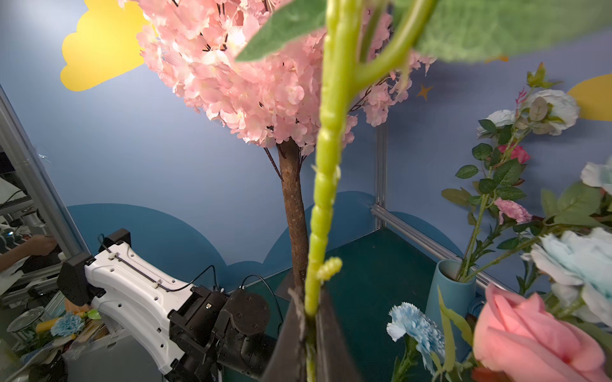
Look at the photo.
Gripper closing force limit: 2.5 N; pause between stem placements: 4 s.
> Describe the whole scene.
A green stem rises through the middle of the view, held by a dark gripper, with a pink blossom tree behind it. A white and black robot arm is on the left, while pink, white and blue flowers fill the right side, some of them in a vase. The backdrop is a blue wall decorated with yellow cloud shapes.
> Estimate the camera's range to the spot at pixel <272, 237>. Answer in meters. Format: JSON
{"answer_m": 0.827}
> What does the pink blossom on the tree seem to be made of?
It seems to be made of artificial fabric petals.
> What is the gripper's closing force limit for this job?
2.5 N
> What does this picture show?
A gripper holds a green plant stem in front of an artificial pink blossom tree, with a white and black robot arm and other flowers nearby.
